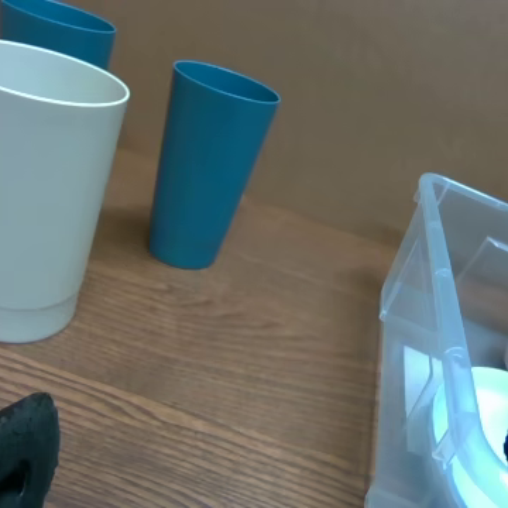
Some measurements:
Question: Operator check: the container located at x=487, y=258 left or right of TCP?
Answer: right

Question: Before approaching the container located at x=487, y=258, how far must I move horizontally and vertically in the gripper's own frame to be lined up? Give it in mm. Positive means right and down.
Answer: [214, 147]

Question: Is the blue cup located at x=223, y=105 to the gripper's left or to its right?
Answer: left

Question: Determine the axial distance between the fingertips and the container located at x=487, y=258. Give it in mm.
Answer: 368

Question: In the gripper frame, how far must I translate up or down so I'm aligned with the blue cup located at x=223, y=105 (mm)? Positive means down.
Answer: -23

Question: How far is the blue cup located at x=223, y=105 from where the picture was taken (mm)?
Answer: 337

